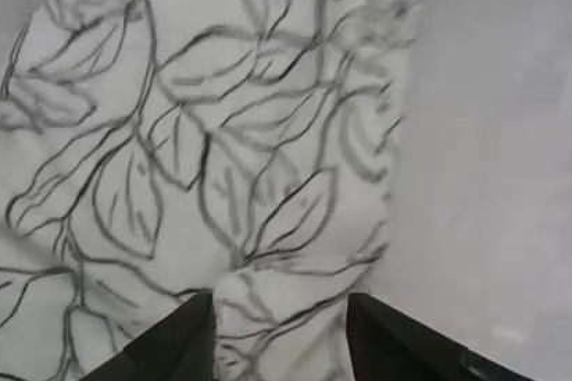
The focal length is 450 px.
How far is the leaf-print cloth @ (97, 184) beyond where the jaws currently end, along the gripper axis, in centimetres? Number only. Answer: 7.4
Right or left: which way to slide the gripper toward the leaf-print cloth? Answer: left
